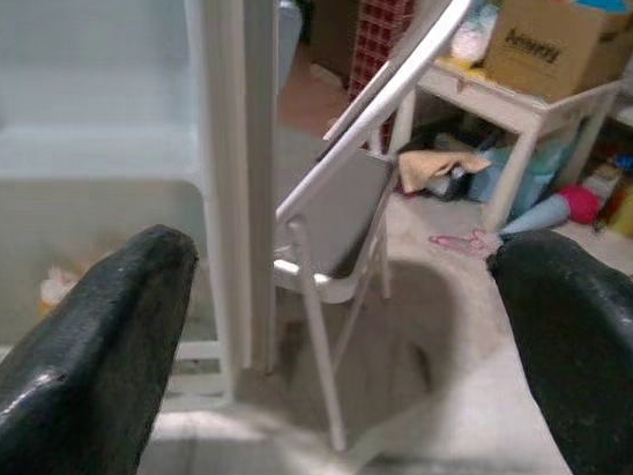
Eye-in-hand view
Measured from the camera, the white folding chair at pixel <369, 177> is 82.2 cm away.
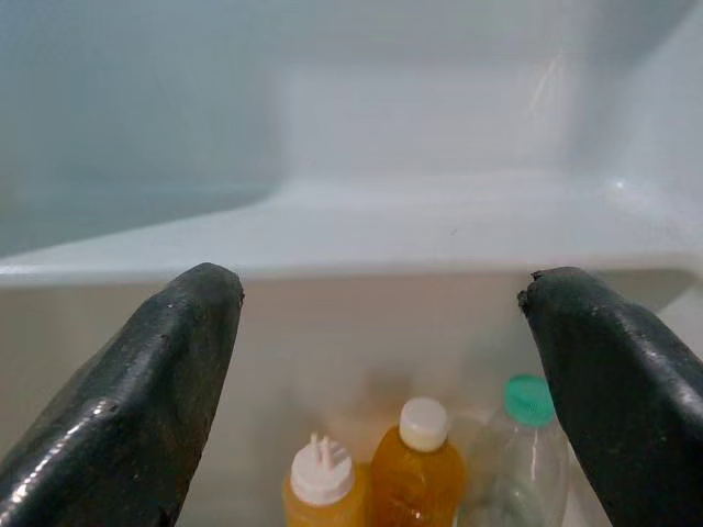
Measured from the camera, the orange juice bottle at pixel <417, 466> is 25.7 cm away.
